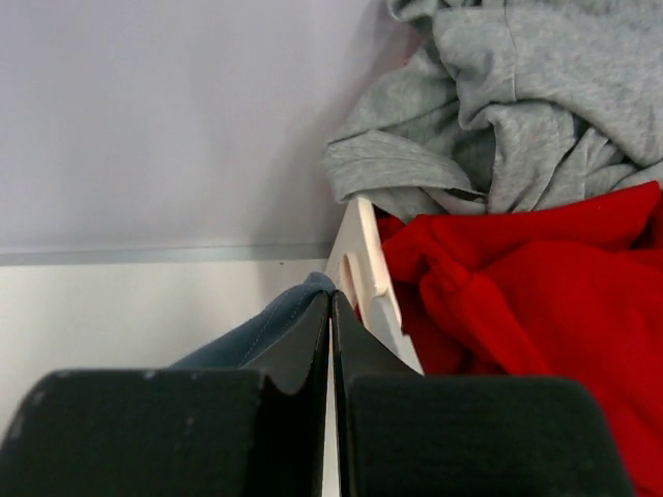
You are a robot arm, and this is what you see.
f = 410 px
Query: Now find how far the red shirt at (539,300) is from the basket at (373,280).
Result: 8.5cm
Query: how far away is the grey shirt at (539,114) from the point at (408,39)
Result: 10.8cm
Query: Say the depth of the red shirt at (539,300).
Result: 19.0cm
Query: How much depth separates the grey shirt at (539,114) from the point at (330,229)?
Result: 25.4cm
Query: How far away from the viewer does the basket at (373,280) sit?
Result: 22.9cm
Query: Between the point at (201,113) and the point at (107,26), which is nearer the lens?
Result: the point at (107,26)
